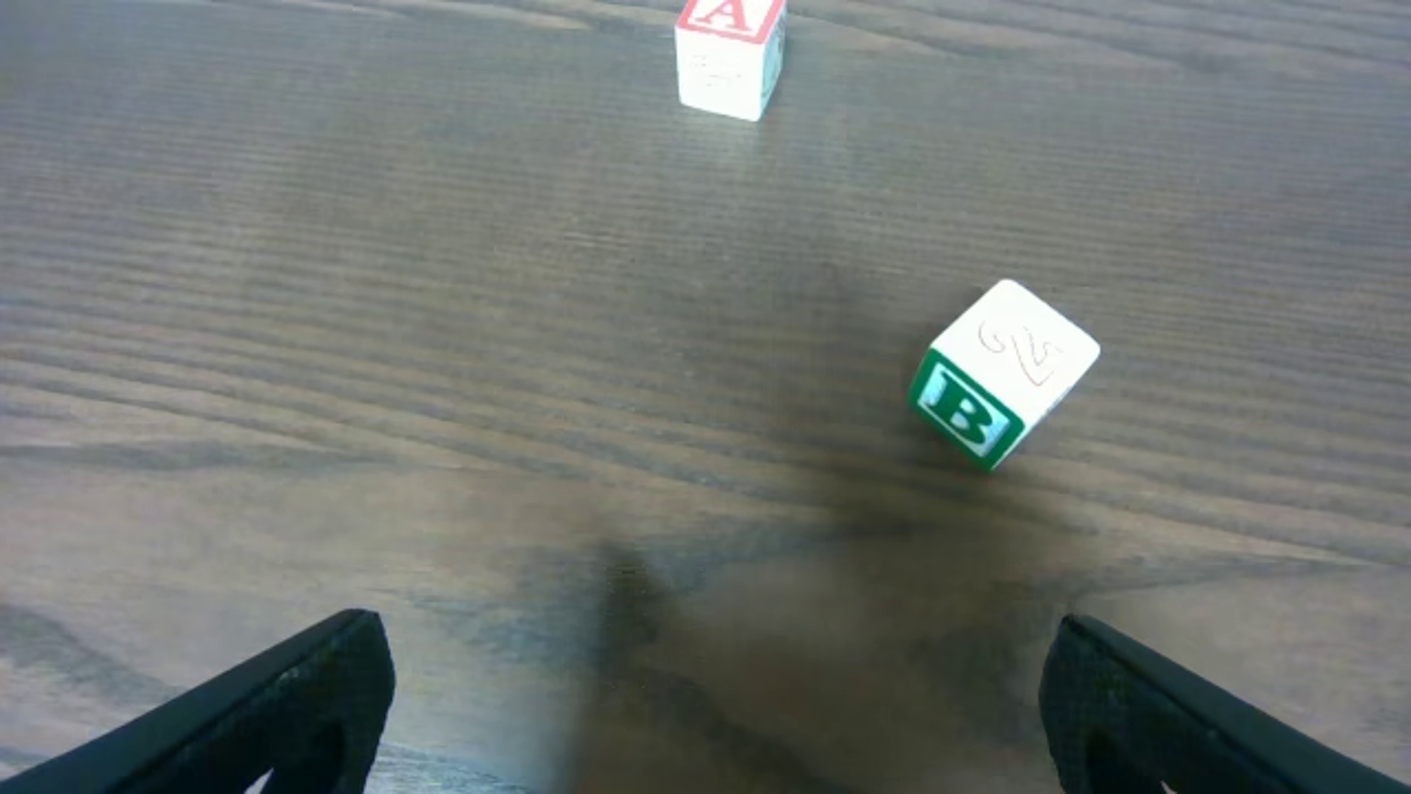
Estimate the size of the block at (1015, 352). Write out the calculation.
True span: about 4.2 cm
Edges: (939, 430), (1057, 311)
Apparent span = sqrt((1057 - 939)^2 + (430 - 311)^2) = 168 px
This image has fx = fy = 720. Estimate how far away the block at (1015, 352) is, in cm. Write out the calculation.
Depth = focal length * true span / apparent span = 720 * 4.2 / 168 = 18.0 cm
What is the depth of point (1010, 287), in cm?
18.1
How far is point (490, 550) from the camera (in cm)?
18.3
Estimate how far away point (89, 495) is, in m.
0.190
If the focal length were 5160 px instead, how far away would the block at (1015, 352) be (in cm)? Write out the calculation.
Depth = focal length * true span / apparent span = 5160 * 4.2 / 168 = 129.0 cm
